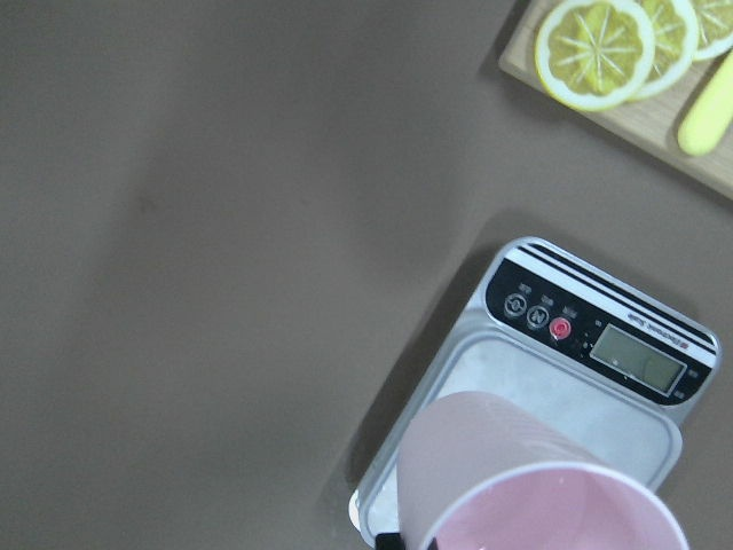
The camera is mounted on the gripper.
The estimated depth of the surface at 218,102 from the camera is 29 cm.
In camera coordinates, the surface at 333,215 has a depth of 30 cm.
Measured point to point, the surface at 5,346 and the surface at 218,102 are 19 cm apart.
A string stretched from the surface at 230,519 to the surface at 237,332 would measure 12 cm.
